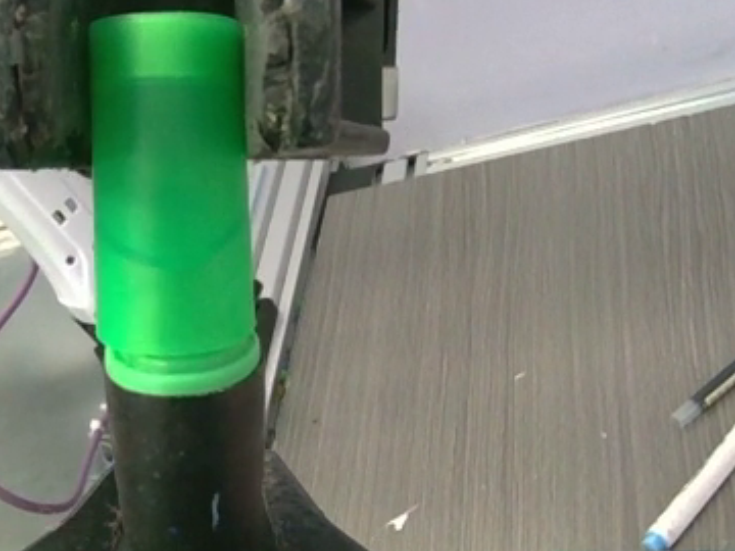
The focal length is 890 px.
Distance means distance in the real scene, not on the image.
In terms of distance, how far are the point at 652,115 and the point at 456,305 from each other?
0.726 ft

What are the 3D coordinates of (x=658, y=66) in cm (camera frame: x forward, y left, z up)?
(76.5, -22.4, 16.3)

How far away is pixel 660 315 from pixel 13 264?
64.9 centimetres

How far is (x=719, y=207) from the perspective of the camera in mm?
624

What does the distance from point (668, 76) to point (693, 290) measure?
255mm

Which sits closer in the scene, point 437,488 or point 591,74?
point 437,488

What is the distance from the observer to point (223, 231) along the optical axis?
8.2 cm

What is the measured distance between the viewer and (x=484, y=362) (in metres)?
0.600

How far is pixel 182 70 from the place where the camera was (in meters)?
0.077

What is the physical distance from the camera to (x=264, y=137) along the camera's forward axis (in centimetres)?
7.7

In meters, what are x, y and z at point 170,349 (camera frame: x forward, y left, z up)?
(0.082, 0.019, -0.007)

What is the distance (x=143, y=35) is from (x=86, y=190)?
434 millimetres

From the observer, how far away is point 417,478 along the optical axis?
55.4 cm

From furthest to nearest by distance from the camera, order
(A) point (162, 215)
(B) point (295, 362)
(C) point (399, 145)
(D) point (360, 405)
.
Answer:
(C) point (399, 145) → (B) point (295, 362) → (D) point (360, 405) → (A) point (162, 215)

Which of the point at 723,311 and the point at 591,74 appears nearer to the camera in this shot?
the point at 723,311

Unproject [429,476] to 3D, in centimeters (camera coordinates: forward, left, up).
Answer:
(55.3, -3.7, -12.5)

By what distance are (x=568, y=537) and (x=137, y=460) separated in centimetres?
44.8

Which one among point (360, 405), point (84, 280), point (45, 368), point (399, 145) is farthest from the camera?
point (399, 145)

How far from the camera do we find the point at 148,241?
79mm

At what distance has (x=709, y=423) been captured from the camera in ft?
1.696

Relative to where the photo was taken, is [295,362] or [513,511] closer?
[513,511]

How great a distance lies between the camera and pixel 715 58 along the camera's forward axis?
75.7 cm
